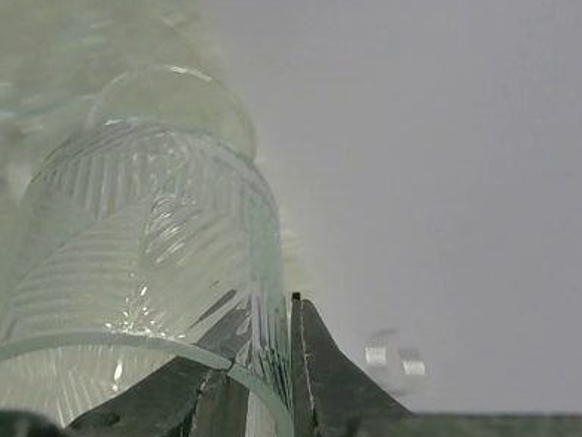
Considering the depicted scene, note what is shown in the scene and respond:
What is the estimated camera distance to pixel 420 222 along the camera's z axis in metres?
0.618

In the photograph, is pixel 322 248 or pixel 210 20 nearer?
pixel 322 248

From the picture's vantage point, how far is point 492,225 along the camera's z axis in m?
0.568

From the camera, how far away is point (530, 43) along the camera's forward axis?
1.733 feet

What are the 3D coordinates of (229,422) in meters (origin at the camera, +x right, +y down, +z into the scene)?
(-0.011, 0.036, 0.101)

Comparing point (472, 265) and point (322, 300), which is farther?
point (322, 300)

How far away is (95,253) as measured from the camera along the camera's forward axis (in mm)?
112

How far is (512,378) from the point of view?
1.865 ft

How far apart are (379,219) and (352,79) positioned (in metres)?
0.158

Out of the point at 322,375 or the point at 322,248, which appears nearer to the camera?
the point at 322,375

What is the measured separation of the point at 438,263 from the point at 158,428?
56.6 cm

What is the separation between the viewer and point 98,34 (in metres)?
0.666

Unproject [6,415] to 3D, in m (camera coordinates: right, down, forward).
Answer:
(-0.017, 0.012, 0.034)

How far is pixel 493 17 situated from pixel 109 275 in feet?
1.740

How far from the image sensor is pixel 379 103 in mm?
637

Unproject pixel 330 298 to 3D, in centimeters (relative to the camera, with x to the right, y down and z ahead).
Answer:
(4.8, 9.7, 70.8)

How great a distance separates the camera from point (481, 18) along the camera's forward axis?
55.5cm

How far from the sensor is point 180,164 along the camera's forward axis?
0.440 ft

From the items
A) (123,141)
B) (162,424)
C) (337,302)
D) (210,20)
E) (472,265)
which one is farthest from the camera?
(210,20)

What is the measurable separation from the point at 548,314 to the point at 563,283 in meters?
0.033

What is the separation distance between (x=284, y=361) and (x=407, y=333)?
1.802 feet

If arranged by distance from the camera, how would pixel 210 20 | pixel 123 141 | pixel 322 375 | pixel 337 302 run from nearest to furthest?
pixel 322 375
pixel 123 141
pixel 337 302
pixel 210 20
